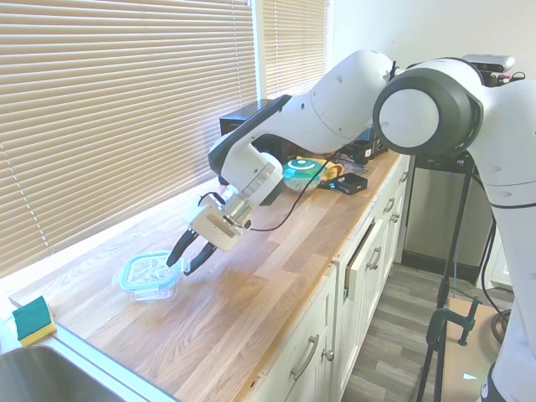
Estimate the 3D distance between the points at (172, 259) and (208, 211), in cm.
14.0
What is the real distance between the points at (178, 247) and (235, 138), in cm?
28.7
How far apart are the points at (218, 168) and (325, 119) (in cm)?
27.1
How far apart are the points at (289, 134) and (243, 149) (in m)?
0.140
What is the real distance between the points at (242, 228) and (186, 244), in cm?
15.8
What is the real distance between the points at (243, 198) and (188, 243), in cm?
16.2
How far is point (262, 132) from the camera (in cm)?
61.6
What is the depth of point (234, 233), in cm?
85.6
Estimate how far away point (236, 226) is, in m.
0.827
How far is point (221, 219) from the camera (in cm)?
78.9
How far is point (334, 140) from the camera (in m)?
0.541
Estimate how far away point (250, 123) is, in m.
0.614
